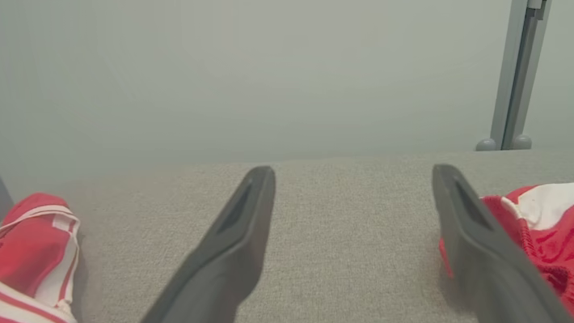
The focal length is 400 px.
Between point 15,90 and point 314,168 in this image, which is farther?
point 15,90

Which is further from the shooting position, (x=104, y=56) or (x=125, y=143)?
(x=125, y=143)

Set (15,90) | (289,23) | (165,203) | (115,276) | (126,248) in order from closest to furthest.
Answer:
(115,276) < (126,248) < (165,203) < (289,23) < (15,90)

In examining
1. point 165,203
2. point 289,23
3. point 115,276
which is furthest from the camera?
point 289,23

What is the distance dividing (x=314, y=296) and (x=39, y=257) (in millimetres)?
177

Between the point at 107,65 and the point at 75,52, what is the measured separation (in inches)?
1.96

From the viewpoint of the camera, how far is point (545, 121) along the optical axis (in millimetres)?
716

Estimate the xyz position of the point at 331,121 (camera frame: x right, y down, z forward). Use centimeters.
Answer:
(8.3, -7.5, 74.3)

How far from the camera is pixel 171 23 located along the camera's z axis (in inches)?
26.67

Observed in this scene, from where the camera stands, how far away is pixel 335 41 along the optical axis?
67.0cm

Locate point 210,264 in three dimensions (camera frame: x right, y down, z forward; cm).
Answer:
(-1.4, 1.9, 7.7)

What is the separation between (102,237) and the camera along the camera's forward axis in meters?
0.384

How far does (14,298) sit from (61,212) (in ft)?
0.437

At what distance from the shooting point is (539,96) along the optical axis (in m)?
0.692

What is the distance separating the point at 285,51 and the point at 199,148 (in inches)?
9.77

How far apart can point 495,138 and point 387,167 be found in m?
0.428

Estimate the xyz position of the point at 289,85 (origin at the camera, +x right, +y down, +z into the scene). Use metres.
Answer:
(0.006, -0.136, 0.714)

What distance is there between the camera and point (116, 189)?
1.546ft

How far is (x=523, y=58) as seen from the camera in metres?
0.665

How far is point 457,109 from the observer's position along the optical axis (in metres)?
0.712

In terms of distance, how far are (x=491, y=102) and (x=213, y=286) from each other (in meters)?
0.756

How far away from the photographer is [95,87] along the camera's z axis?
738mm

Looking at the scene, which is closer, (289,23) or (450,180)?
(450,180)
